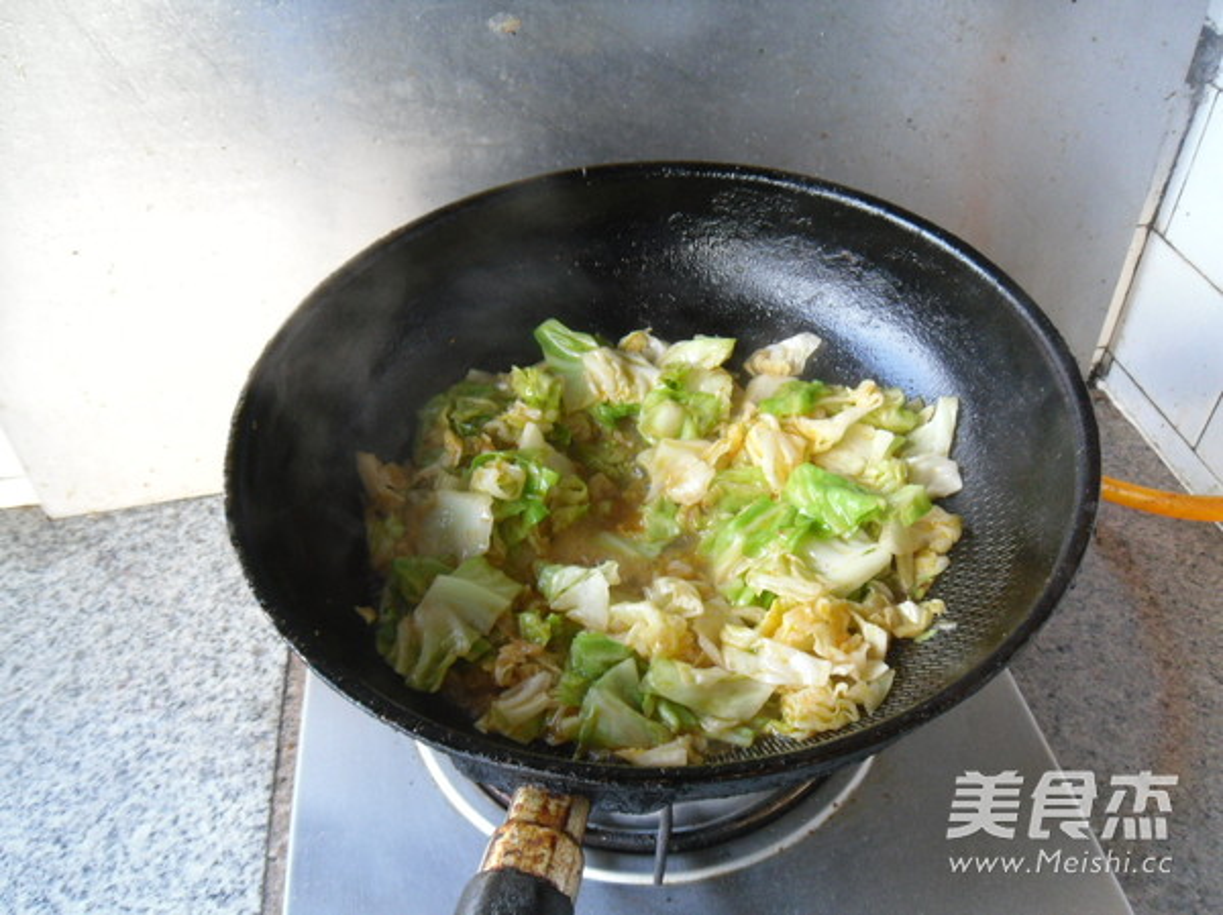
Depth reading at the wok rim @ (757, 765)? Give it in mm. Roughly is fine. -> 499 mm.
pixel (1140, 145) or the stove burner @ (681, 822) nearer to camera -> The stove burner @ (681, 822).
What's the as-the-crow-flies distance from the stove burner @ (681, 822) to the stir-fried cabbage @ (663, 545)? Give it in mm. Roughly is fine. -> 113 mm.
